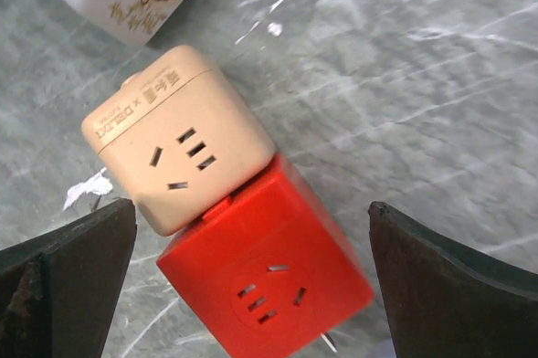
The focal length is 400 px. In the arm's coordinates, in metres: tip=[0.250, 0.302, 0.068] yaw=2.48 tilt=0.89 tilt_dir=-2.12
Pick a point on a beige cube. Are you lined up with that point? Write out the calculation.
Beige cube: at (176, 135)
Going straight down, the gripper lands at: (250, 210)
Error right in the image ≈ -0.027 m
Error up in the image ≈ 0.028 m
Image right, in the arm's axes = (cos(yaw), sin(yaw)) = (cos(2.48), sin(2.48)) = (-0.789, 0.614)
Image up, in the arm's axes = (-sin(yaw), cos(yaw)) = (-0.614, -0.789)
Move = error right × image right + error up × image up = -0.027 × (-0.789, 0.614) + 0.028 × (-0.614, -0.789) = (0.004, -0.039) m
New position = tip + move = (0.250, 0.302) + (0.004, -0.039) = (0.254, 0.263) m
Length of the move = √(0.004² + (-0.039)²) = 0.039 m
Lined up (within 0.02 m)? 0.039 ≥ 0.02, so no
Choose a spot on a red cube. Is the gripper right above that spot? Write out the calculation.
Red cube: at (266, 282)
Going straight down, the gripper lands at: (250, 210)
Error right in the image ≈ 0.007 m
Error up in the image ≈ -0.025 m
Image right, in the arm's axes = (cos(yaw), sin(yaw)) = (cos(2.48), sin(2.48)) = (-0.789, 0.614)
Image up, in the arm's axes = (-sin(yaw), cos(yaw)) = (-0.614, -0.789)
Move = error right × image right + error up × image up = 0.007 × (-0.789, 0.614) + (-0.025) × (-0.614, -0.789) = (0.010, 0.024) m
New position = tip + move = (0.250, 0.302) + (0.010, 0.024) = (0.260, 0.326) m
Length of the move = √(0.010² + 0.024²) = 0.026 m
Lined up (within 0.02 m)? 0.026 ≥ 0.02, so no
